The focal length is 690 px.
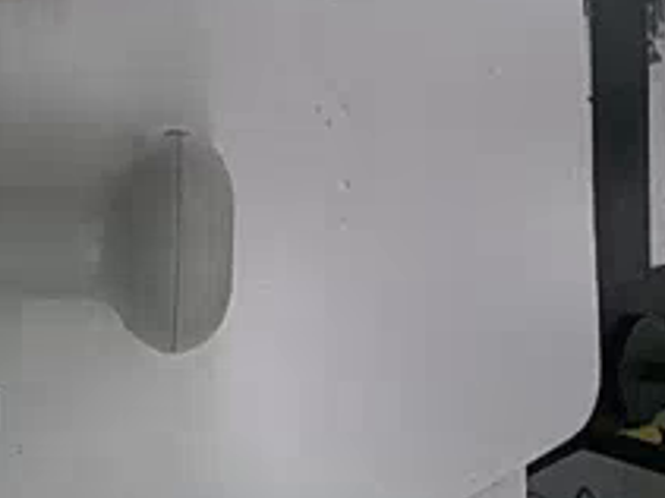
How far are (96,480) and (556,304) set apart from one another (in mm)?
300

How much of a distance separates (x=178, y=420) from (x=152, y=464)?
1.9cm

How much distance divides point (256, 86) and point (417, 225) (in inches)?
4.60

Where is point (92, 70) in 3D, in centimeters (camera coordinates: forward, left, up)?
(23.3, 8.6, 6.4)

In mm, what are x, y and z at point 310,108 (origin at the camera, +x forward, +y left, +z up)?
(302, 10, 62)

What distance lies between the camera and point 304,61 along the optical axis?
0.977ft

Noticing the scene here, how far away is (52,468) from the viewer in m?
0.235

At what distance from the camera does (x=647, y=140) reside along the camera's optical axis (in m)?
2.153

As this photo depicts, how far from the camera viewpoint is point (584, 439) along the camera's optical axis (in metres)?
1.411

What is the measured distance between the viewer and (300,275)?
1.002 feet

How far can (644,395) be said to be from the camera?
213.3cm

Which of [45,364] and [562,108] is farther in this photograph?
[562,108]

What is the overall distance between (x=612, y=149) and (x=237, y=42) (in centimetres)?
194.3

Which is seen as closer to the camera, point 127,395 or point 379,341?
point 127,395

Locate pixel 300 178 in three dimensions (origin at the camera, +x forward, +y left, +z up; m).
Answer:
(0.301, 0.015, 0.032)

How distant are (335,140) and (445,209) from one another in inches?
3.31

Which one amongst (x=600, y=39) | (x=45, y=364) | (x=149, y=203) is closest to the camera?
(x=149, y=203)

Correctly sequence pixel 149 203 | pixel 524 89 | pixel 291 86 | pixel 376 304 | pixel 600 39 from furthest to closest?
pixel 600 39, pixel 524 89, pixel 376 304, pixel 291 86, pixel 149 203

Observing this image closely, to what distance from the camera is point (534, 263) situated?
425 millimetres

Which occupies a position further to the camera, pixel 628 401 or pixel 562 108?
pixel 628 401

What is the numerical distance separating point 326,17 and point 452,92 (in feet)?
0.302

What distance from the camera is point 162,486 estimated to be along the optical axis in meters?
0.266

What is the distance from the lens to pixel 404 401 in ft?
1.169
